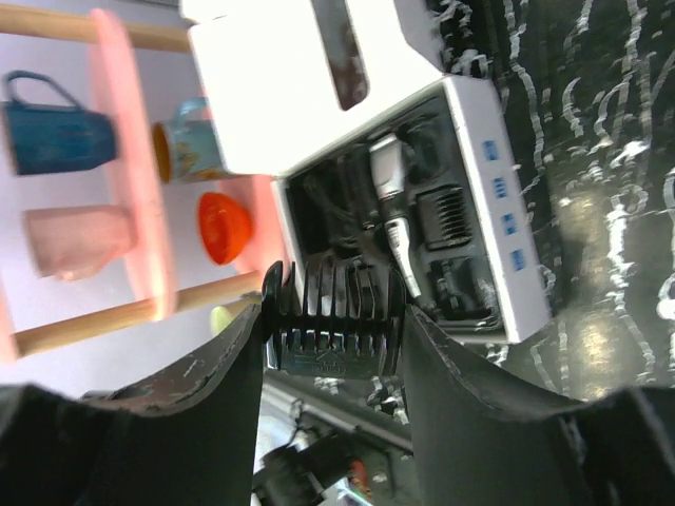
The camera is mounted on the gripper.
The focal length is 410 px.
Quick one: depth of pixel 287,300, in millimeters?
138 millimeters.
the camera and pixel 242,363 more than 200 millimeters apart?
No.
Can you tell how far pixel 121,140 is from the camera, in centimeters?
51 centimeters.
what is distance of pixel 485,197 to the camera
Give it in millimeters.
304 millimeters.
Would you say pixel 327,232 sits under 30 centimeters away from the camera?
No.
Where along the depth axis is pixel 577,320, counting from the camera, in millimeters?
328 millimeters.
